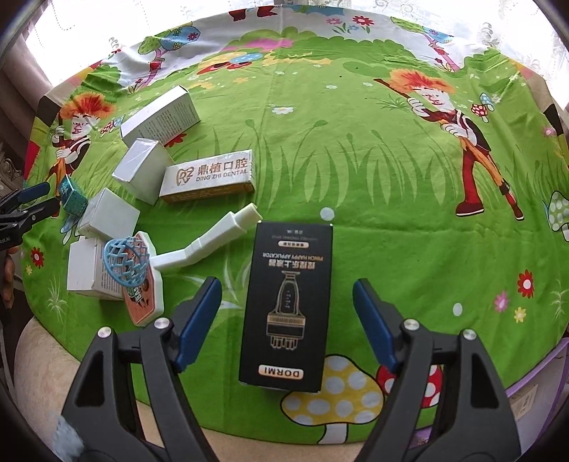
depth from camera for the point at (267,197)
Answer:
Roughly 16.1 cm from the viewpoint.
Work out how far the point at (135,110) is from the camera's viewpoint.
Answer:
About 25.8 cm from the camera.
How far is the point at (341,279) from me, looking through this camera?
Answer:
Approximately 13.2 cm.
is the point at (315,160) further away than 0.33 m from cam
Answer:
no
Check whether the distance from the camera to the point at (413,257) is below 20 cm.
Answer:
yes
